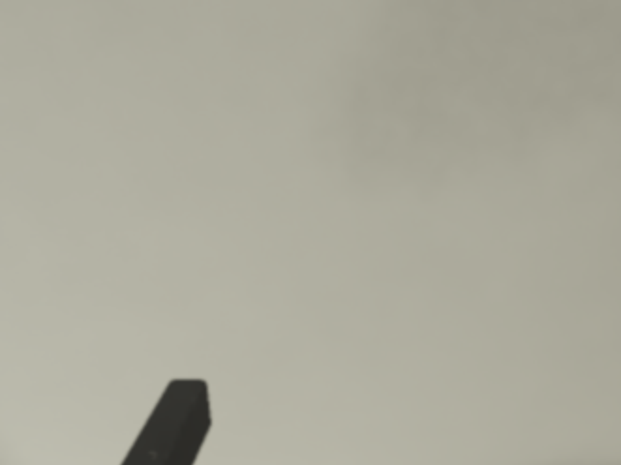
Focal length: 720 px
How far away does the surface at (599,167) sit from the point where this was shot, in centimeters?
The camera is 13.3 cm from the surface at (599,167).
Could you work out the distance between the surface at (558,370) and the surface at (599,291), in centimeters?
Estimated: 3.0 cm.
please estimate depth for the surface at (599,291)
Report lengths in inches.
Somewhere near 6.3 in.
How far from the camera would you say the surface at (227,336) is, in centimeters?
That's 16.8 cm.
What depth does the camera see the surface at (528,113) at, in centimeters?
Estimated at 12.4 cm.
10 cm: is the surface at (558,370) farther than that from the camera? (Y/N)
Y
